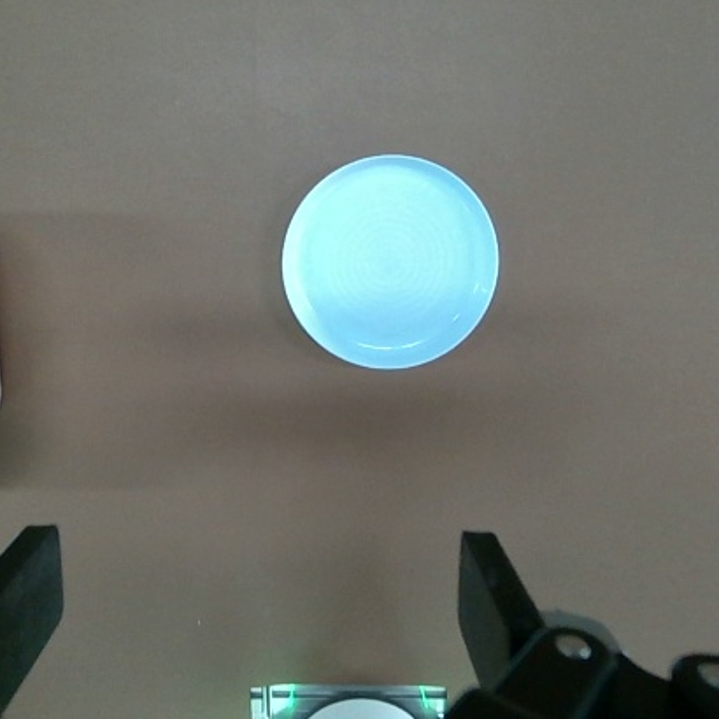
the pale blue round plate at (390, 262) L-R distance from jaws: Right 3.3 inches
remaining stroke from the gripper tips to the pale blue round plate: 17.1 inches
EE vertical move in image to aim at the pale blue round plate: Up
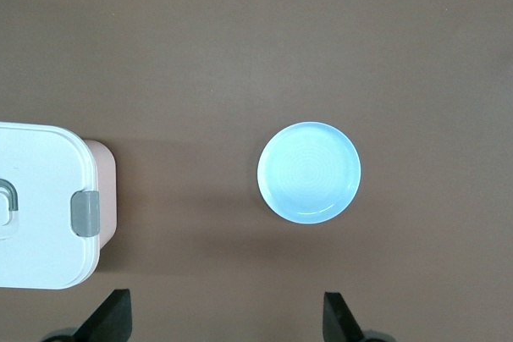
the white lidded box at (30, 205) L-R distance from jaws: Left 11.7 inches
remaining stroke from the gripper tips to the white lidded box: 11.7 inches
